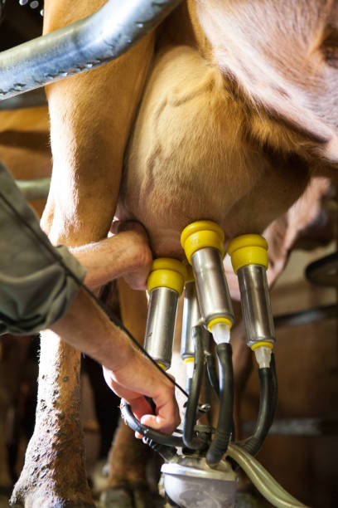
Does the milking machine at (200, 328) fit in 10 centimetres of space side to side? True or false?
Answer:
False
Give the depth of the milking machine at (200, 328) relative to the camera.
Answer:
122.6 centimetres
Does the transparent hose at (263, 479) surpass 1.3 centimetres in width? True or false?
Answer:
True
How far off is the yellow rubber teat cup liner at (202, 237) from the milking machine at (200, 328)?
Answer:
14.9 centimetres
